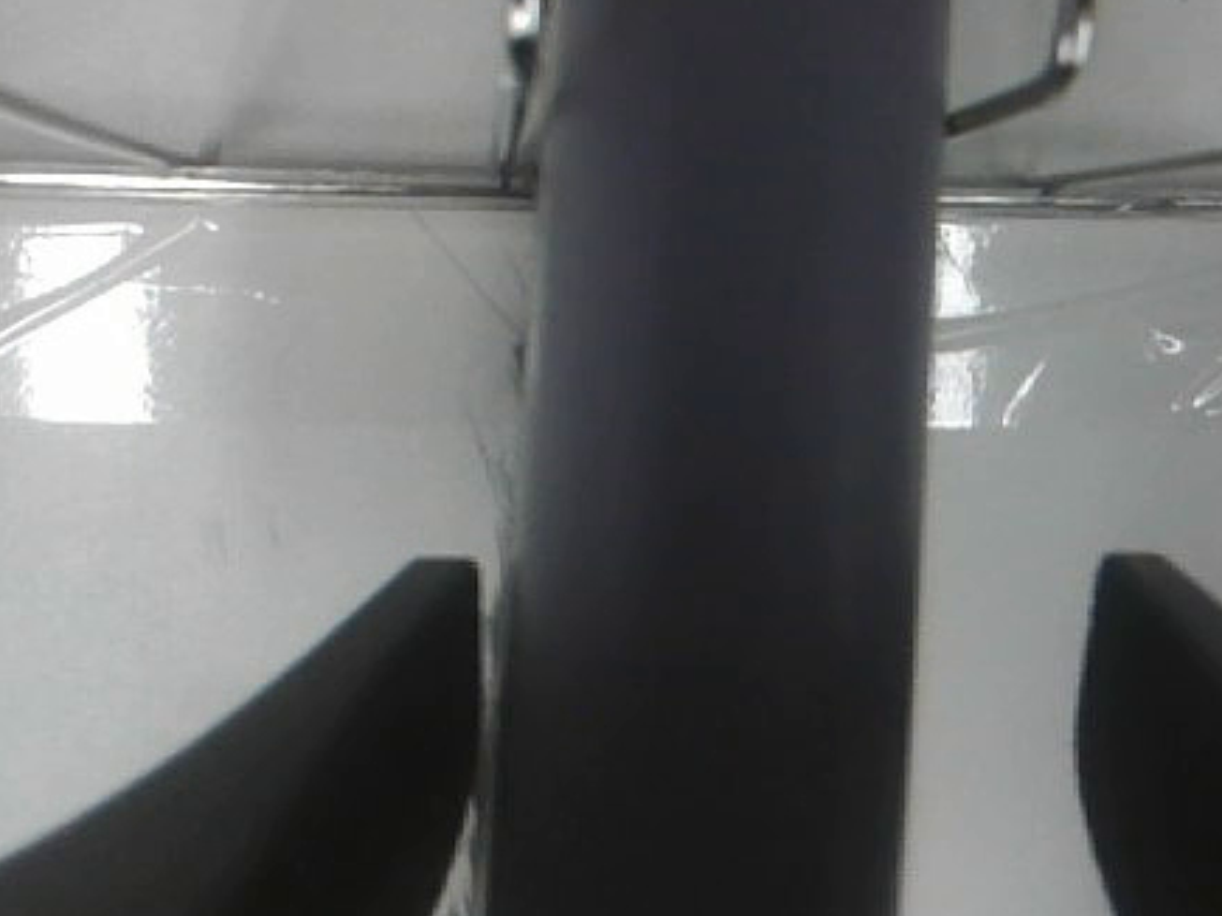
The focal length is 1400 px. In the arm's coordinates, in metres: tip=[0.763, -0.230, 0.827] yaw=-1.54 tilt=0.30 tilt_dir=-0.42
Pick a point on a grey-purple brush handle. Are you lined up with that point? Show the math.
Grey-purple brush handle: pixel (728, 178)
Going straight down, the gripper lands at: (786, 662)
Error right in the image ≈ -0.008 m
Error up in the image ≈ 0.041 m
Image right, in the arm's axes = (cos(yaw), sin(yaw)) = (cos(-1.54), sin(-1.54)) = (0.031, -1.000)
Image up, in the arm's axes = (-sin(yaw), cos(yaw)) = (1.000, 0.031)
Move = error right · image right + error up · image up = -0.008 · (0.031, -1.000) + 0.041 · (1.000, 0.031) = (0.041, 0.009) m
Target = tip + move = (0.763, -0.230) + (0.041, 0.009) = (0.804, -0.221) m
Distance to move = √(0.041² + 0.009²) = 0.042 m
Lined up (within 0.02 m)? 0.042 ≥ 0.02, so no
